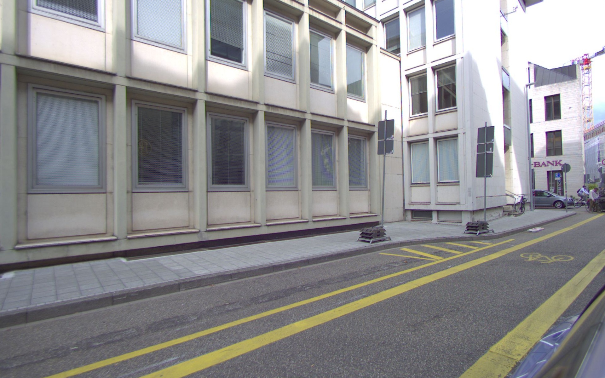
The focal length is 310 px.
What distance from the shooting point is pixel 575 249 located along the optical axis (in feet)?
26.4

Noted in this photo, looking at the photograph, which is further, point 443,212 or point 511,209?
point 511,209

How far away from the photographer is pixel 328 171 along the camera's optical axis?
12623mm

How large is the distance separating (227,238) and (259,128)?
339 cm

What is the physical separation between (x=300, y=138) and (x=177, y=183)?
15.1 feet

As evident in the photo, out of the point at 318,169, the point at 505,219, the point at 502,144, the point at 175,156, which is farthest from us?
the point at 502,144

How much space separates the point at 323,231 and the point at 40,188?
26.6 feet

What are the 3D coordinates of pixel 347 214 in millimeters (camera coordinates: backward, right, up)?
(-12142, 1910, -1073)

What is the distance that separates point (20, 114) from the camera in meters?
6.47

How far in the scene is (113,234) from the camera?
737cm

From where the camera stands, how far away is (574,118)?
31.7 metres

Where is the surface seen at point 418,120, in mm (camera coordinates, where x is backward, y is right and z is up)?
(-15238, 5862, 3063)

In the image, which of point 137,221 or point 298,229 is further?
point 298,229

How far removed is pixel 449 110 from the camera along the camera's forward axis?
1417 cm

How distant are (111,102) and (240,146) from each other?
3562 mm

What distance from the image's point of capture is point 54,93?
6.84 m

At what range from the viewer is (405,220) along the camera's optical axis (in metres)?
15.2

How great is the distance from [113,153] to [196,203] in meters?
2.31

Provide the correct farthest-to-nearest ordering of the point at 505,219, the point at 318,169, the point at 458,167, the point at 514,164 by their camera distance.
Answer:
1. the point at 514,164
2. the point at 505,219
3. the point at 458,167
4. the point at 318,169

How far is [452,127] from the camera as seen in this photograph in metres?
13.9

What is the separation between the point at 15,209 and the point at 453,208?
14.6 metres

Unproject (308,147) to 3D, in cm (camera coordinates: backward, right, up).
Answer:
(-1099, 35, 127)

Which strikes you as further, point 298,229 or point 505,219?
point 505,219
